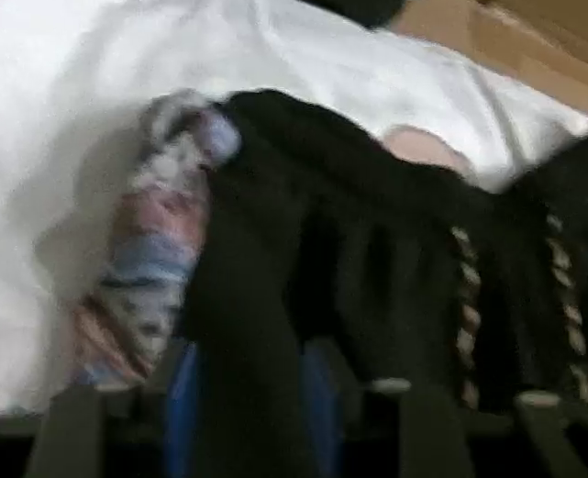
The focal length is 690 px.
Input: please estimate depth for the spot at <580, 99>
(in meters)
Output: 0.473
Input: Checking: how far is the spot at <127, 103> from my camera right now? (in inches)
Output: 12.1
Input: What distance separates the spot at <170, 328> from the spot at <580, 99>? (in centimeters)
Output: 37.4
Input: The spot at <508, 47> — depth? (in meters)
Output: 0.477
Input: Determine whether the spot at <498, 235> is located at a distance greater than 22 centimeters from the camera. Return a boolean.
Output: True
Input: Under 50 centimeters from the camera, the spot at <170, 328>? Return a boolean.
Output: True
